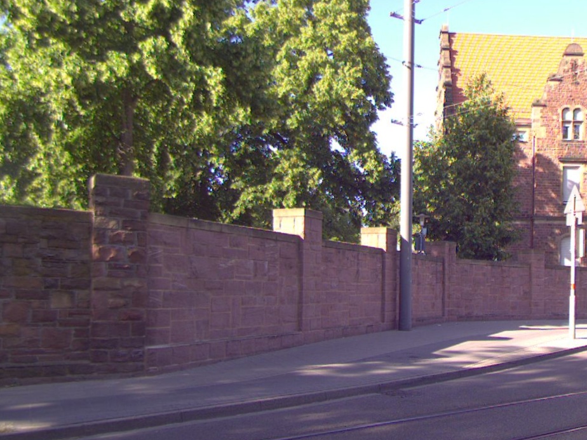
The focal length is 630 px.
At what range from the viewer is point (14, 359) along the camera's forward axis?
898 centimetres

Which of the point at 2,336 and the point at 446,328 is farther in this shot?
the point at 446,328

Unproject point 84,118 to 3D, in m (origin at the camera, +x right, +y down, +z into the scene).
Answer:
(-5.60, -2.62, 18.97)

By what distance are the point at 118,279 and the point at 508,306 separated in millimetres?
16746

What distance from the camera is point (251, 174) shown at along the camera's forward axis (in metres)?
34.4

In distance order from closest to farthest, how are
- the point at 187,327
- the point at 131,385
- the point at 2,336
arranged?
1. the point at 131,385
2. the point at 2,336
3. the point at 187,327

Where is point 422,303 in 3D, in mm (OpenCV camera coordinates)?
(3995, 2481, 19056)

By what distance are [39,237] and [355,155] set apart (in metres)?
29.4

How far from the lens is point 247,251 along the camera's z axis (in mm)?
11721

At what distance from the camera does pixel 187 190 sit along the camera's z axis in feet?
125

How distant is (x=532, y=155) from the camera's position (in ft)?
137

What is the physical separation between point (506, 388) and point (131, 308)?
552cm

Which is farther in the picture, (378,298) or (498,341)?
(378,298)

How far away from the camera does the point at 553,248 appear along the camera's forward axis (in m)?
40.8

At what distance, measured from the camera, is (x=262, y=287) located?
476 inches

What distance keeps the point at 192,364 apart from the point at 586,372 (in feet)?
21.3

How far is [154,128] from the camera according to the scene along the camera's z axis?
21559 mm

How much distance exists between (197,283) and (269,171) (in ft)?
78.0

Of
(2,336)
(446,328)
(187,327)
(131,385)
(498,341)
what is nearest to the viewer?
(131,385)

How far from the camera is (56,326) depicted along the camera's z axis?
922 cm

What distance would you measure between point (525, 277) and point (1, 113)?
17.4 meters

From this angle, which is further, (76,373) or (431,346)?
(431,346)

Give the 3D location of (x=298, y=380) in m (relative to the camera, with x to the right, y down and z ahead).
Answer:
(0.08, 2.14, 8.70)
